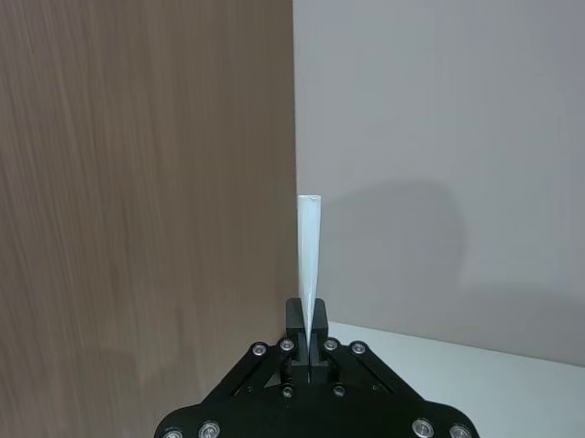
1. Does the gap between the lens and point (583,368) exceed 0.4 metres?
yes
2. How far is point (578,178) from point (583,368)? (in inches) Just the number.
11.9
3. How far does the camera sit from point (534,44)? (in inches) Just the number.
18.1
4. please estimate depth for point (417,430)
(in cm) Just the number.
10.9
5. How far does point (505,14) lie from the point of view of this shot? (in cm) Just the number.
45.7
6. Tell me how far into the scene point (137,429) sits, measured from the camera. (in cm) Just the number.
32.9
